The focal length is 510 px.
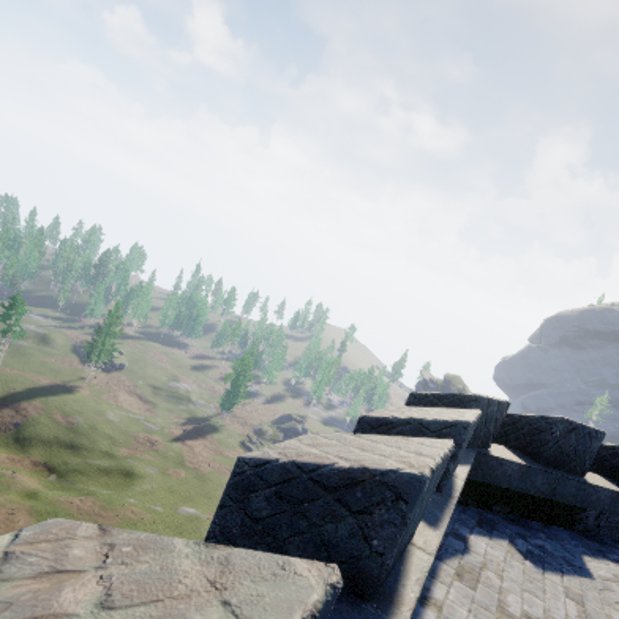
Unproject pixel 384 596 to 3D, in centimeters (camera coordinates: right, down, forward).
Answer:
(50, 191, 315)

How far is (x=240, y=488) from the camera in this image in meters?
3.41

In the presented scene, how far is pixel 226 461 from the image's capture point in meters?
73.9

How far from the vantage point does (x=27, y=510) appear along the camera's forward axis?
1815 inches

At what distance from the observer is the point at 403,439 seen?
415cm

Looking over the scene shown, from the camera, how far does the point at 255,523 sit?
334 cm

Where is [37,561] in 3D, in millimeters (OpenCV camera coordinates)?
(-900, 845, 1608)

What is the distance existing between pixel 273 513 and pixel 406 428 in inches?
113

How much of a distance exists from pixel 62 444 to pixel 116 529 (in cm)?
7190

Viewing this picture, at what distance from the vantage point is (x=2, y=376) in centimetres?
7319

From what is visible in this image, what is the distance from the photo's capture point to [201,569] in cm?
154

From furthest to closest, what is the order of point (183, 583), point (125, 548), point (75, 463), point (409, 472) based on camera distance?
1. point (75, 463)
2. point (409, 472)
3. point (125, 548)
4. point (183, 583)

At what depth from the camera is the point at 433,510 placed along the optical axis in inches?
197

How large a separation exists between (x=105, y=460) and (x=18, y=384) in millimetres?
20613

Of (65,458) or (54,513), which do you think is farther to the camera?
(65,458)

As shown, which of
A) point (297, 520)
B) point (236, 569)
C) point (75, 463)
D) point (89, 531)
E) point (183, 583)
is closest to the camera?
point (183, 583)

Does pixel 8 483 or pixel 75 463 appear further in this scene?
pixel 75 463

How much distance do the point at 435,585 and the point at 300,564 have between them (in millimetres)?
4973

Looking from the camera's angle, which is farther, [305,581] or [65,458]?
[65,458]

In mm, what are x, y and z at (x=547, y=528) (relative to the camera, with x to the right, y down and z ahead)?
(4617, 4312, 9335)

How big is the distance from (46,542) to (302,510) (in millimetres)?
1772

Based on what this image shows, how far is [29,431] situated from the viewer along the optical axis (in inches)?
2520

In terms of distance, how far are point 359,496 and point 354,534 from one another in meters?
0.24
